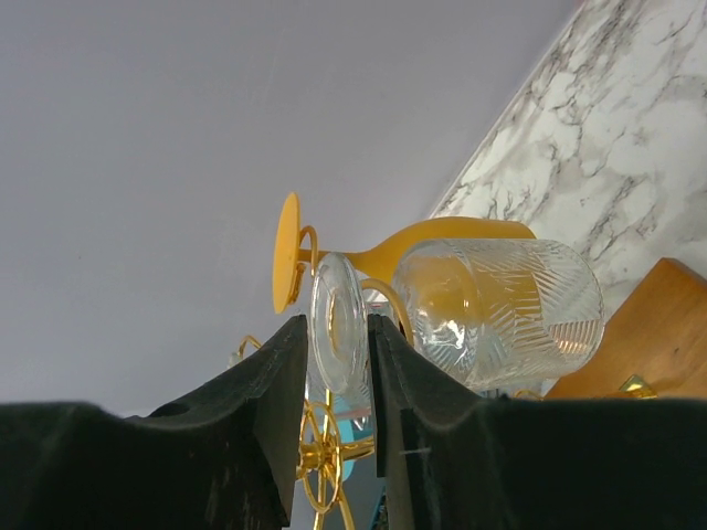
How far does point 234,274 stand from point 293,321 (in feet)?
2.01

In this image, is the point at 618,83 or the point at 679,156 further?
the point at 618,83

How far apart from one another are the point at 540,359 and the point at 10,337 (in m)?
0.83

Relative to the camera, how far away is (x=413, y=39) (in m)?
0.46

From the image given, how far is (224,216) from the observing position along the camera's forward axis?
0.61 meters

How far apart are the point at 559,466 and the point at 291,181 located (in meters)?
0.58

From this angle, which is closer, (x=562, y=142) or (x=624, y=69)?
(x=624, y=69)

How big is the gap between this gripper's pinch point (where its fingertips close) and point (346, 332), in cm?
1.6

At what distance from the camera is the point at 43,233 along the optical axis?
21.63 inches

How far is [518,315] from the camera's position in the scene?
0.18m

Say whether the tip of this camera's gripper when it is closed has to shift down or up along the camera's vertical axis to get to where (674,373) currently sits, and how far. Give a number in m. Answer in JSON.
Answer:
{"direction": "down", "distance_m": 0.067}

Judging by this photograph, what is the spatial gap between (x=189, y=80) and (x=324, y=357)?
0.39 meters

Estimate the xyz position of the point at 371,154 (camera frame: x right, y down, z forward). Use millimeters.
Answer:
(20, -152, 577)

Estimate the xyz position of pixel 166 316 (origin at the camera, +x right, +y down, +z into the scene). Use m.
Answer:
(-0.339, 0.086, 0.767)

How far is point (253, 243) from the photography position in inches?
26.26

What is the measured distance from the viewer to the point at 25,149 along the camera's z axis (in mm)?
454

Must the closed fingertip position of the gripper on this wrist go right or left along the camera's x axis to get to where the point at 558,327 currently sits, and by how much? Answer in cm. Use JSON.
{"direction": "right", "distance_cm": 9.1}

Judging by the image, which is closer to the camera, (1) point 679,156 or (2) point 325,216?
(1) point 679,156

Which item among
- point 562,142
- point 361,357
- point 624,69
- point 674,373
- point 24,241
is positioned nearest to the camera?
point 361,357

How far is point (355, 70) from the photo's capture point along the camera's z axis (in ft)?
1.56

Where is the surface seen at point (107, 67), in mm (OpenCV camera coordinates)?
(-239, -192, 410)

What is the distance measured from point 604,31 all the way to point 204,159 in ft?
1.50

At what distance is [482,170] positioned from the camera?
1.937 ft

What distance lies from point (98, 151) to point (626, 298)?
1.870ft

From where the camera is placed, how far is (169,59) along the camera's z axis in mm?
418

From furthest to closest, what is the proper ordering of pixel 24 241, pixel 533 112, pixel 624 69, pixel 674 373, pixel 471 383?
1. pixel 24 241
2. pixel 533 112
3. pixel 624 69
4. pixel 674 373
5. pixel 471 383

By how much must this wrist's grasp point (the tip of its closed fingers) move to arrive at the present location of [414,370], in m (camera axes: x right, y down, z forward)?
(0.018, 0.002, -0.057)
